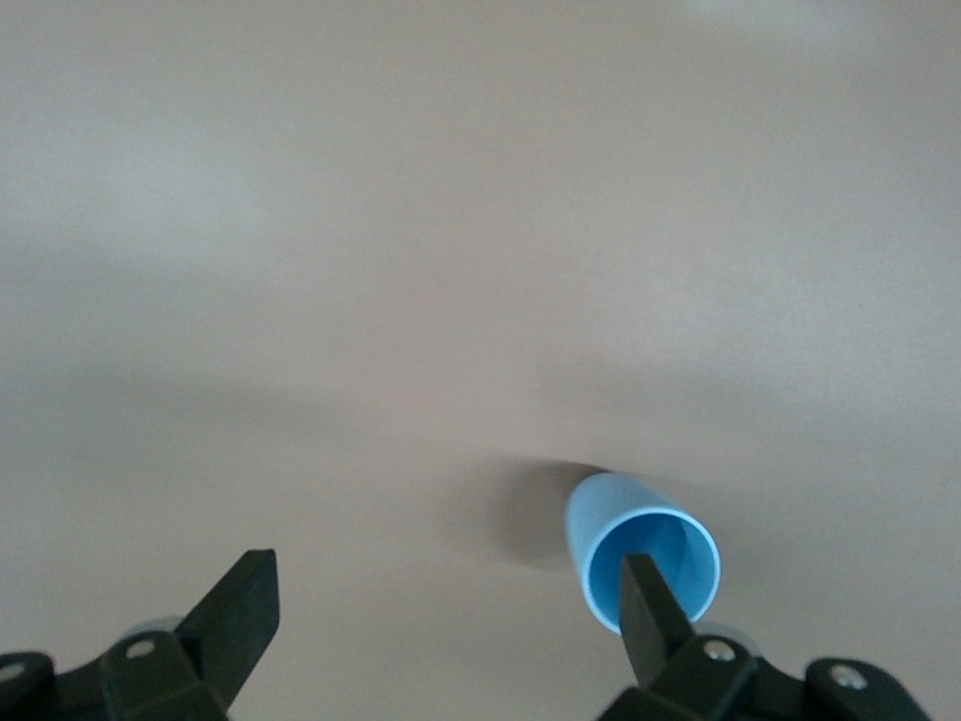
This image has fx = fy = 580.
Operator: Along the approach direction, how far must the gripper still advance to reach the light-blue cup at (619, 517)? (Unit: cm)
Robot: 14.2 cm more.
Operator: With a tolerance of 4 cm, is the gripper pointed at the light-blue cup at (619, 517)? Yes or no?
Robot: No.
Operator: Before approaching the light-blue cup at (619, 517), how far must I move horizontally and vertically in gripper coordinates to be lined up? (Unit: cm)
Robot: Go 8.1 cm to the right and 3.0 cm down.
